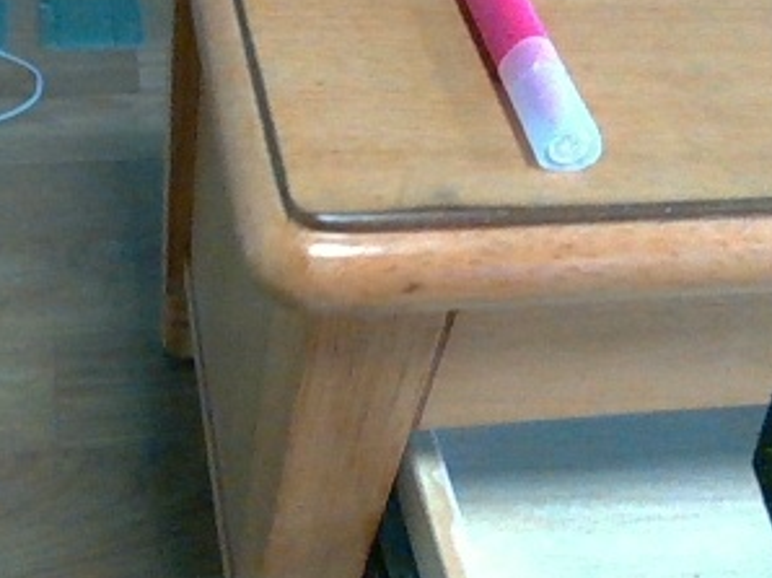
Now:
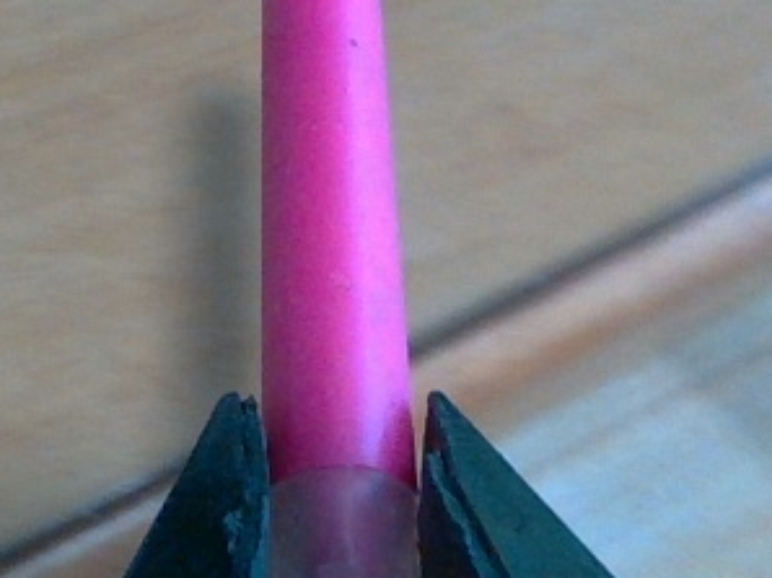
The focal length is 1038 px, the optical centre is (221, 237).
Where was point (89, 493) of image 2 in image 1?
[664, 197]
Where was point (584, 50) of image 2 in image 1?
out of view
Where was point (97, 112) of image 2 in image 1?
[671, 15]
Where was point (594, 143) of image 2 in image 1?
out of view
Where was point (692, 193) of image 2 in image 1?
out of view
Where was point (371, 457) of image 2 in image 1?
moved
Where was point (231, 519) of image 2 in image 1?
on the gripper
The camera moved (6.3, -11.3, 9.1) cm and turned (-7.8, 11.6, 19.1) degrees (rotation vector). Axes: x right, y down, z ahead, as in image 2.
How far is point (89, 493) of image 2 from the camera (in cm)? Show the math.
Same point in image 1: (664, 197)
Lens distortion: small
Without the rotation = (664, 197) rotated by (7.8, -11.6, -19.1) degrees = (385, -42)
Parallax in y = -42 - 493 = -535 px
Pixels from centre = -42 - 237 = -279 px
Depth = (focal length * move down - pixels from centre * move ahead) / parallax = (1038 * (-11.3) - (-279) * 9.1) / (-535) = (-11729.4 - (-2538.9)) / (-535) = -9190.5 / (-535) = 17.2 cm
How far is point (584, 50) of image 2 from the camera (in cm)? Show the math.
Same point in image 1: out of view, so can't triangulate
Estimated depth: about 23.5 cm
